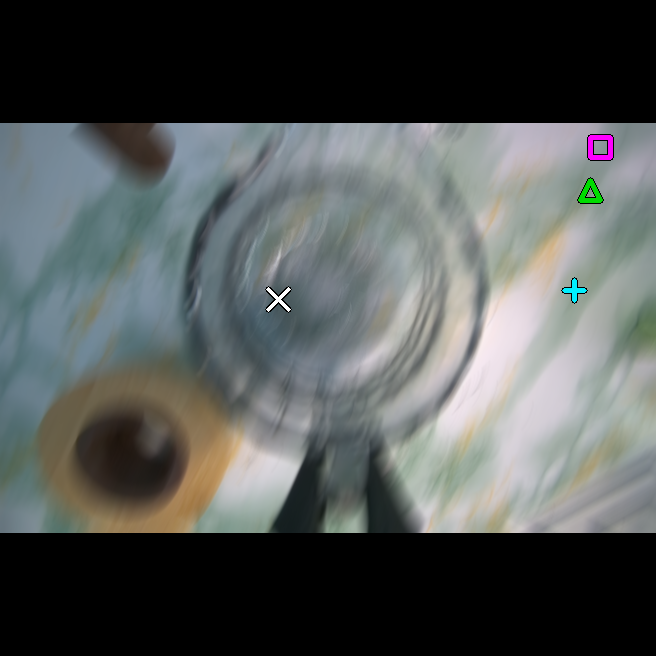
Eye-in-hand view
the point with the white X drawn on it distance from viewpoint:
5.9 in.
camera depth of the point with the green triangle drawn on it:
6.2 in.
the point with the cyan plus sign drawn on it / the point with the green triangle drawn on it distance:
2.5 in.
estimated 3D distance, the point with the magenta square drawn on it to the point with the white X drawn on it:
9.3 in.
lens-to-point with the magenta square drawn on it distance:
6.0 in.
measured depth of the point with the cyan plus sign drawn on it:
6.5 in.
